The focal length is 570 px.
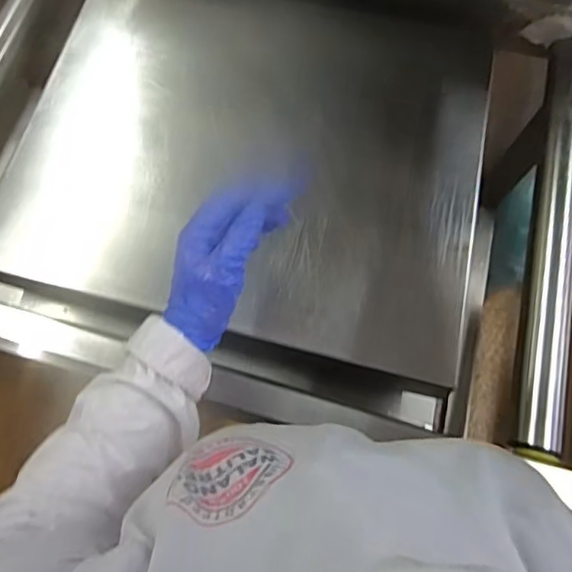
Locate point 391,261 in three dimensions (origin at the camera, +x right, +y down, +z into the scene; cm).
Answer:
(10.7, -2.8, 59.1)

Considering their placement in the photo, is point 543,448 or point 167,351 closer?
point 167,351

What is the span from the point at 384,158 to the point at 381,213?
67 millimetres

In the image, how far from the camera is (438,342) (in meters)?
0.581

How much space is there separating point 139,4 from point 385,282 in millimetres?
450

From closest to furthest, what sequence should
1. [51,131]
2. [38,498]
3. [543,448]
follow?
[38,498] < [543,448] < [51,131]

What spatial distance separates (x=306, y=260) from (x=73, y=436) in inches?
11.02

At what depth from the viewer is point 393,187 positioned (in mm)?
614

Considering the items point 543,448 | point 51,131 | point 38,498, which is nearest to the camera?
point 38,498

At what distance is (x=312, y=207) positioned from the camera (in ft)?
1.981

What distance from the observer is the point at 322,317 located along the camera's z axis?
580 mm

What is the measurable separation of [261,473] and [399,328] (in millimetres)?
275

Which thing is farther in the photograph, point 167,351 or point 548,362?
point 548,362

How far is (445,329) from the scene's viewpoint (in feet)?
1.907

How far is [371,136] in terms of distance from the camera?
63.0cm

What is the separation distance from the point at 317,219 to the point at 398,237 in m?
0.086

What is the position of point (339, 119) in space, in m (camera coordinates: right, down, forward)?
(0.061, -0.193, 0.632)

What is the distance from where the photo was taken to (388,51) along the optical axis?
64.9cm

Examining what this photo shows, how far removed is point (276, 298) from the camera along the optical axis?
0.586 meters

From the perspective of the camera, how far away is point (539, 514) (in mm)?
304

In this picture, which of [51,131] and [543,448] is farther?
[51,131]

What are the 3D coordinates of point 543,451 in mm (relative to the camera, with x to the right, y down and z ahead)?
(233, 144, 565)

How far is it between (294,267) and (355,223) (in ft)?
0.259
